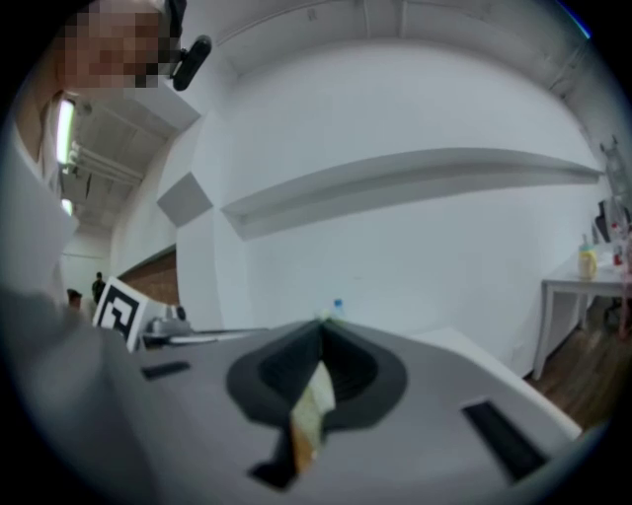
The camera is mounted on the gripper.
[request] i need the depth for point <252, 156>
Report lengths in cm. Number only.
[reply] 59.8
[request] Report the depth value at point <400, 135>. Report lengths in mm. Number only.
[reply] 442
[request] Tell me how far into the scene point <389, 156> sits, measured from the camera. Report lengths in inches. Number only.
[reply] 18.1
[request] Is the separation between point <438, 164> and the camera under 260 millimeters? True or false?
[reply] false
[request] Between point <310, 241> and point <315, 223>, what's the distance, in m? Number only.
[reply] 0.083
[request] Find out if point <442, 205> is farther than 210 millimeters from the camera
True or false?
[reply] true
